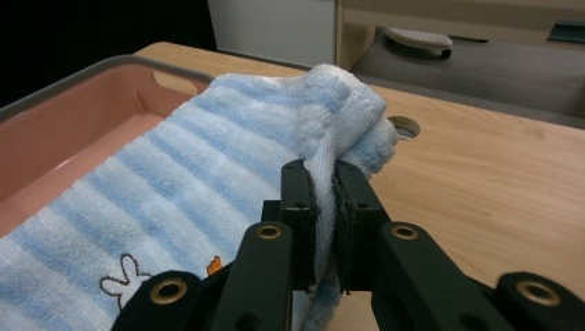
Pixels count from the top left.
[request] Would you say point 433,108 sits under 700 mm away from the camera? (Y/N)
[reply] Y
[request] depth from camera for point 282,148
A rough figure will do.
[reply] about 152 mm
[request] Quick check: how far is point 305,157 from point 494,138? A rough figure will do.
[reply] about 344 mm
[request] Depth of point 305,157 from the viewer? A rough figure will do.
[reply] about 111 mm
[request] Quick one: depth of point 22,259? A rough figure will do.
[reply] about 119 mm
